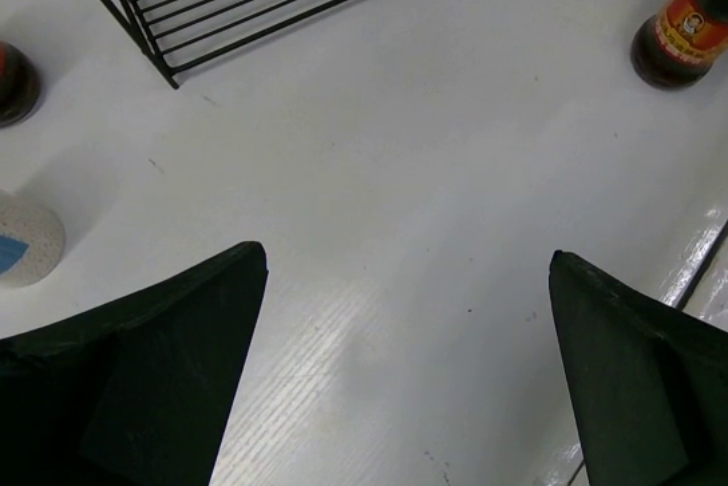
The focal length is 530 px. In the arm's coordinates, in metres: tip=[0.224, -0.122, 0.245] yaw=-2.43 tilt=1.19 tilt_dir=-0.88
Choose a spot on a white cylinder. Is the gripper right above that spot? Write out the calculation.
White cylinder: at (31, 234)
Where the gripper would land: (398, 323)
Gap right in the image ≈ -0.240 m
Gap up in the image ≈ 0.049 m
Image right, in the arm's axes = (cos(yaw), sin(yaw)) = (cos(-2.43), sin(-2.43)) = (-0.757, -0.653)
Image up, in the arm's axes = (-sin(yaw), cos(yaw)) = (0.653, -0.757)
Move = gap right × image right + gap up × image up = -0.240 × (-0.757, -0.653) + 0.049 × (0.653, -0.757) = (0.214, 0.120) m
Goal = tip + move = (0.224, -0.122) + (0.214, 0.120) = (0.438, -0.002) m
Distance to move = √(0.214² + 0.120²) = 0.245 m
Lined up (within 0.02 m)? 0.245 ≥ 0.02, so no
